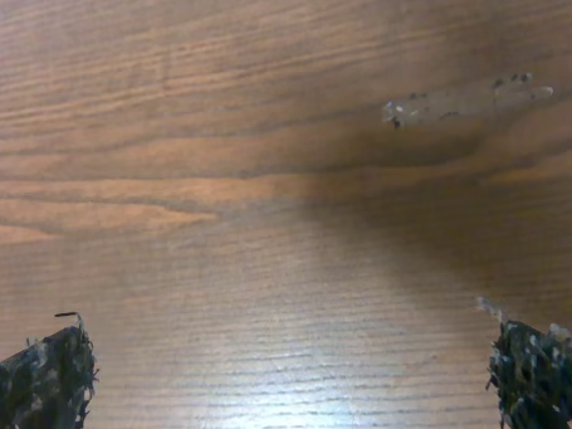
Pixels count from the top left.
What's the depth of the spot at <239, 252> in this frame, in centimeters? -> 22.1 centimeters
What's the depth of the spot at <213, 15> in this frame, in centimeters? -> 25.3 centimeters
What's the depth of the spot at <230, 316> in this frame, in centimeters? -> 21.6 centimeters
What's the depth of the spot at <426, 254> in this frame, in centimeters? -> 20.0 centimeters
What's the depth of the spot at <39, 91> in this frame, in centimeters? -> 27.2 centimeters
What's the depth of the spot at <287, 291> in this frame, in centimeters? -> 21.2 centimeters
